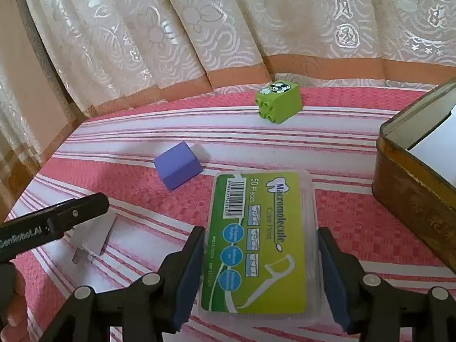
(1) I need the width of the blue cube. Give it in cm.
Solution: 4
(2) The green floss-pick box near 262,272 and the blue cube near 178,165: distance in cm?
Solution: 15
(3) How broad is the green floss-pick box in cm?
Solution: 5
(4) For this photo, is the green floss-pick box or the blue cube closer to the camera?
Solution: green floss-pick box
